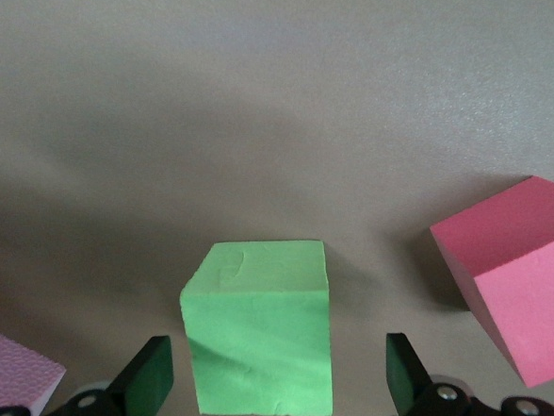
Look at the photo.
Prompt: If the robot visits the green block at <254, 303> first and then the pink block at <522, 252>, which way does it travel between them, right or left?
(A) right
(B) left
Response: (A) right

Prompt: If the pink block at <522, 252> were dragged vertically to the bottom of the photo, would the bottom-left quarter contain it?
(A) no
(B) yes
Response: (A) no

